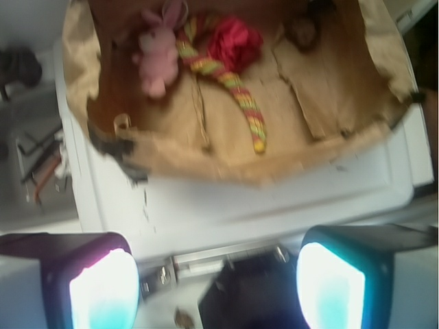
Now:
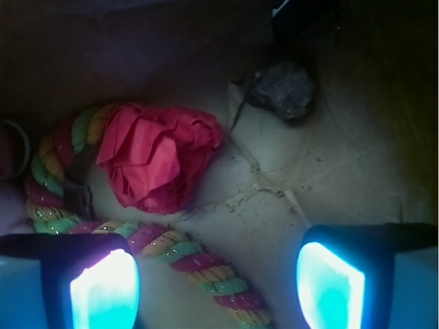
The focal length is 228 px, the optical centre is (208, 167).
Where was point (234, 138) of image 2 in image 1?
[274, 52]
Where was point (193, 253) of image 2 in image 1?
[241, 88]
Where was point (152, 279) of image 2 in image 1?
[215, 101]
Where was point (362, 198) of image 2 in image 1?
[323, 96]
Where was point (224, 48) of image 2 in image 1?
[283, 7]
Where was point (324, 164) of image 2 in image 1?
[310, 76]
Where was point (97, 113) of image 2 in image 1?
[219, 15]
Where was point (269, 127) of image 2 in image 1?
[291, 50]
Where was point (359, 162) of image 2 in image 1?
[327, 79]
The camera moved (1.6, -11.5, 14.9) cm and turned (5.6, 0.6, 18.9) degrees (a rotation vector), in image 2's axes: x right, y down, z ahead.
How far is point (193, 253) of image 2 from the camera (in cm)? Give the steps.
In image 1: (241, 88)
Lens distortion: small
Corrected for the turn = (241, 88) rotated by (-5.6, -0.6, -18.9) degrees = (215, 106)
Shift in y = 106 - 253 = -147 px
Pixels from centre = 106 - 167 = -61 px
Depth = (focal length · move down - pixels from centre · move ahead) / shift = (228 · (-11.5) - (-61) · 14.9) / (-147) = (-2622 - (-908.9)) / (-147) = -1713.1 / (-147) = 11.7 cm
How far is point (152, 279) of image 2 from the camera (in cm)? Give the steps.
In image 1: (215, 101)
Lens distortion: small
Corrected for the turn = (215, 101) rotated by (-5.6, -0.6, -18.9) degrees = (195, 126)
Shift in y = 126 - 279 = -153 px
Pixels from centre = 126 - 167 = -41 px
Depth = (focal length · move down - pixels from centre · move ahead) / shift = (228 · (-11.5) - (-41) · 14.9) / (-153) = (-2622 - (-610.9)) / (-153) = -2011.1 / (-153) = 13.1 cm
